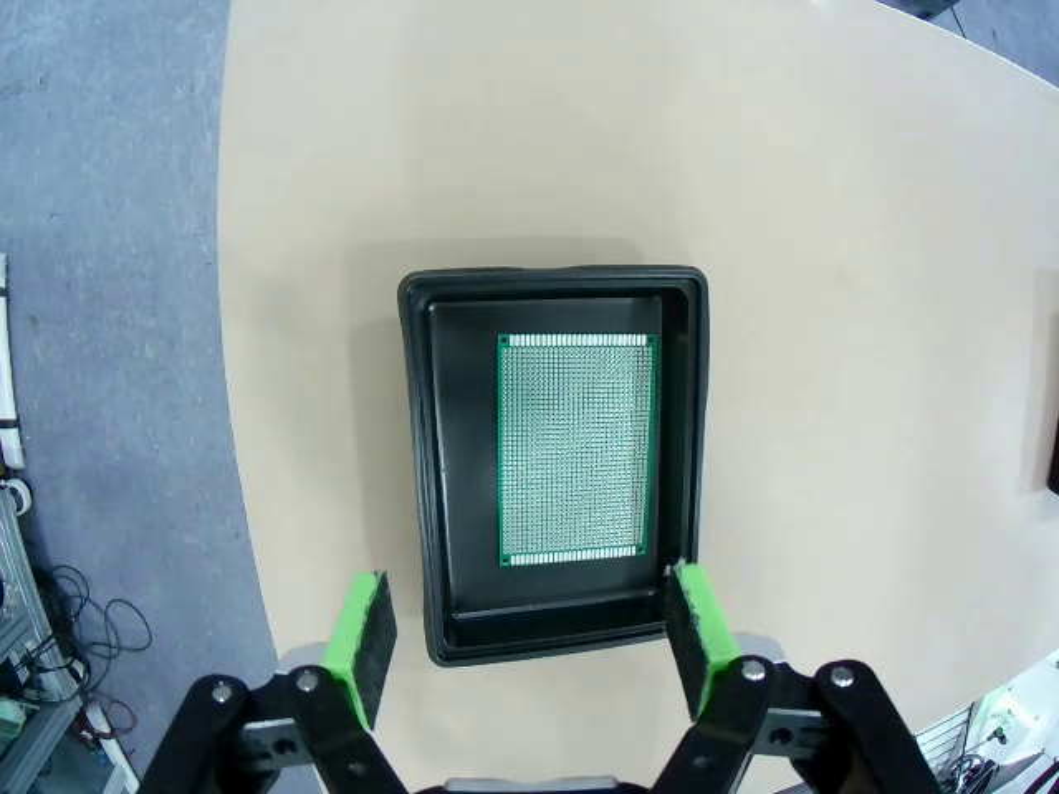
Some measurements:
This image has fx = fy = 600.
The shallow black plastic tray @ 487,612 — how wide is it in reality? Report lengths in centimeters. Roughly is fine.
13 cm.

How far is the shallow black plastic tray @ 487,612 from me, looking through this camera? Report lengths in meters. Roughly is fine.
0.31 m.

